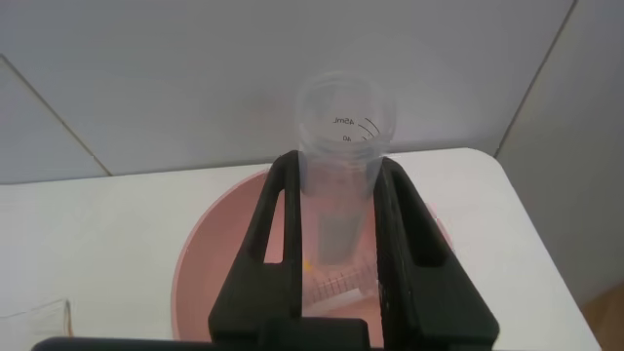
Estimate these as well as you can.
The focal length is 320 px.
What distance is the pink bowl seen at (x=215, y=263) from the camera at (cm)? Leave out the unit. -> 19.2
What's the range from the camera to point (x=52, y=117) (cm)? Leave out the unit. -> 26.9
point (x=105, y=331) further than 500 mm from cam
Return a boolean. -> False
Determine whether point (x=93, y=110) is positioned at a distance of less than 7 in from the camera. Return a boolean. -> False
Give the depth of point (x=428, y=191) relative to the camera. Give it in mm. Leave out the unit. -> 279
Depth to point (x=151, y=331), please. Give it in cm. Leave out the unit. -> 22.3
